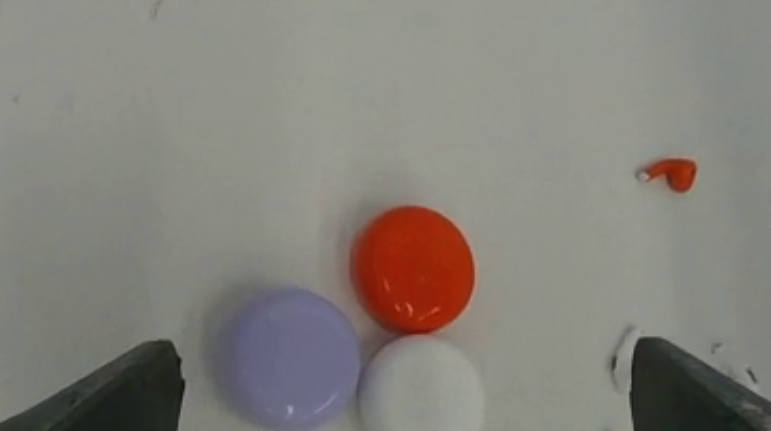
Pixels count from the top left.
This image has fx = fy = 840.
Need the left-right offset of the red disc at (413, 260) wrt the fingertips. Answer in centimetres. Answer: right: 0.3
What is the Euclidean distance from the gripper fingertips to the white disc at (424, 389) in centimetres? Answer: 15.9
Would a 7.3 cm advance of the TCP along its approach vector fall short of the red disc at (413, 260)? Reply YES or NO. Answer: YES
